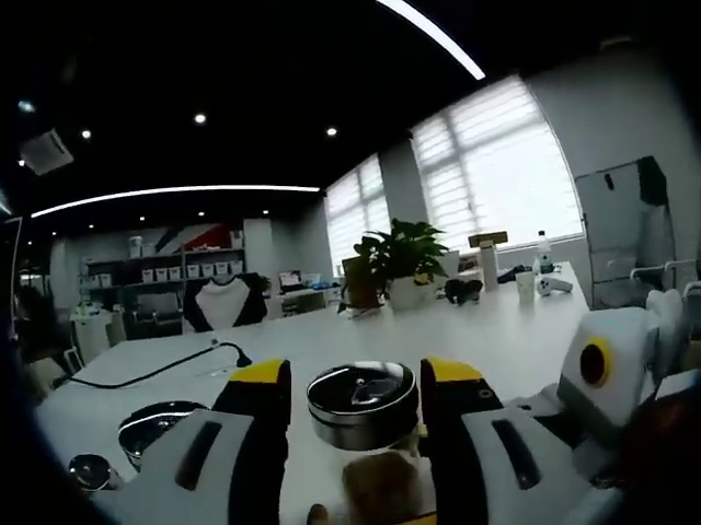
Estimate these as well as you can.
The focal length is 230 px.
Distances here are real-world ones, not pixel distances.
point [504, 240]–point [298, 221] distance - 4.85 m
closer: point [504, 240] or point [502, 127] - point [504, 240]
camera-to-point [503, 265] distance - 1.92 m
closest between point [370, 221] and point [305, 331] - point [305, 331]
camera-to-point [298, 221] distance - 5.51 m
